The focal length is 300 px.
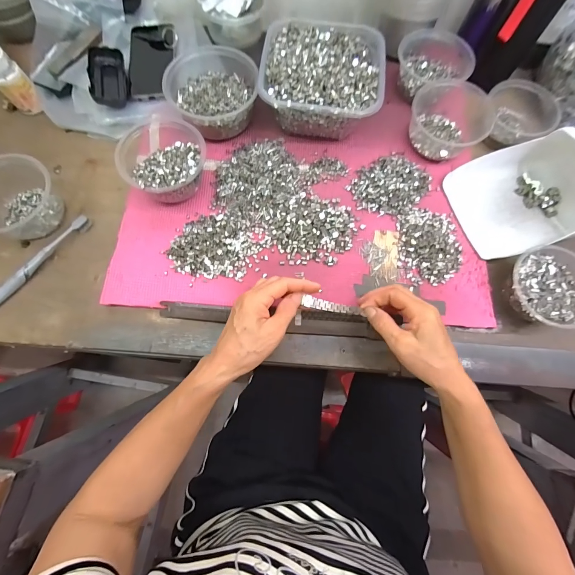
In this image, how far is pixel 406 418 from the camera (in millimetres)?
502

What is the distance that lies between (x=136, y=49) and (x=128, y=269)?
1.305ft

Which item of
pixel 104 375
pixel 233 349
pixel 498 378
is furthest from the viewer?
pixel 104 375

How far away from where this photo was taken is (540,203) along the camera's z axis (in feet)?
1.47

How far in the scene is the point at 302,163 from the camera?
1.520ft

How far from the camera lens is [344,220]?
0.43 m

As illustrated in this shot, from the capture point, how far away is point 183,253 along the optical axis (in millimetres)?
408

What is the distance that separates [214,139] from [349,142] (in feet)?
0.70

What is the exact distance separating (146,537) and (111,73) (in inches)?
41.24

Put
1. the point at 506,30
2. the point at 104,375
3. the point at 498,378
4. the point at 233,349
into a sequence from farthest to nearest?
1. the point at 104,375
2. the point at 506,30
3. the point at 498,378
4. the point at 233,349

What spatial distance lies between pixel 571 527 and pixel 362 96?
666mm

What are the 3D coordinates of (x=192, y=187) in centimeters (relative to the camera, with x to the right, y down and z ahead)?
(-13.3, -14.0, 41.7)

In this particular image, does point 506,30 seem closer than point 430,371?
No

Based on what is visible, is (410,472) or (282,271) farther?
(410,472)

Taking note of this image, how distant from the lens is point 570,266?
0.39 metres

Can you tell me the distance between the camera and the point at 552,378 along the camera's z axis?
0.38 metres

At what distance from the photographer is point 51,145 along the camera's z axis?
0.48m

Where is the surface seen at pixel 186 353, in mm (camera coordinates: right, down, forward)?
(-132, 87, 389)

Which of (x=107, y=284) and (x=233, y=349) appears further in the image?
(x=107, y=284)

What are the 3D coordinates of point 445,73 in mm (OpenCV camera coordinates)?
(251, -339, 471)

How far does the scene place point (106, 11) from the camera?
0.52 metres

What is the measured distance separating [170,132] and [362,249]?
1.173 feet

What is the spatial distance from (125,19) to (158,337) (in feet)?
1.89
